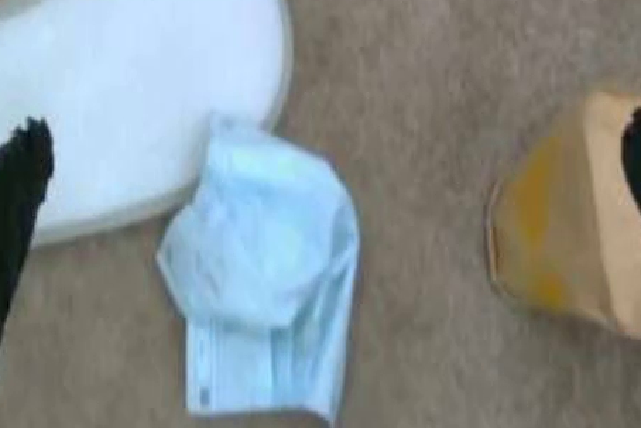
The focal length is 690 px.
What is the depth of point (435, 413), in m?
0.348
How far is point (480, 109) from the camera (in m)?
0.410
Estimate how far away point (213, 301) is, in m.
0.337
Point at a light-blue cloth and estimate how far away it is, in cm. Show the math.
Pixel: (268, 264)
Edge pixels: (157, 261), (355, 285)
Span in pixels = √((355 - 157)² + (285 - 261)²) = 199 px
Actual span ≈ 10.2 cm
Distance = focal length · actual span / span in pixels = 690 · 10.2 / 199 = 35.4 cm
